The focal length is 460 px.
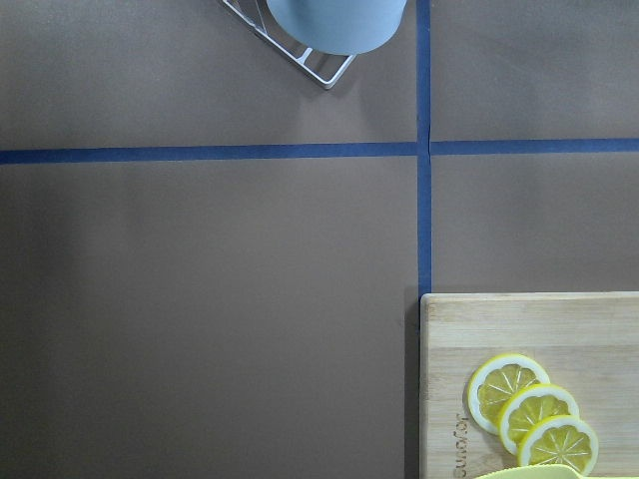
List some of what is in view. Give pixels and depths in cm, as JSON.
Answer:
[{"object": "pale blue cup", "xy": [334, 25], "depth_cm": 22.6}]

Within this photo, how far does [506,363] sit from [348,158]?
0.603 ft

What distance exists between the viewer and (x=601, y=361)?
330 millimetres

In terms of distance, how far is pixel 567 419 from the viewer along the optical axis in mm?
323

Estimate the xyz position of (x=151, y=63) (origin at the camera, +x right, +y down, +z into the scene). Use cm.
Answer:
(-12.2, -12.9, 33.5)

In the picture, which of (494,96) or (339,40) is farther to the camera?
(494,96)

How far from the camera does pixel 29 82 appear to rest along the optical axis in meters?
0.336

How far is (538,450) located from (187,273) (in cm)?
28.1

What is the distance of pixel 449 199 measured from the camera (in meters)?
0.339

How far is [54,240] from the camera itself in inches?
13.46

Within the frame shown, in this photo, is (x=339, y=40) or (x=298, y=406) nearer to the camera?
(x=339, y=40)

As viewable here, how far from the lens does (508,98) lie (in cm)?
33.5

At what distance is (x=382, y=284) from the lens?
1.123 feet

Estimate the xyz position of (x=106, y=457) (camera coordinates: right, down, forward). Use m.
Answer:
(-0.161, 0.163, 0.349)

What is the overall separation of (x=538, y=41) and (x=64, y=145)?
0.352m

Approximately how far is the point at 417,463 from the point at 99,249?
0.935ft

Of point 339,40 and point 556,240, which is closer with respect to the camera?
point 339,40

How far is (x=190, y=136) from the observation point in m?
0.338
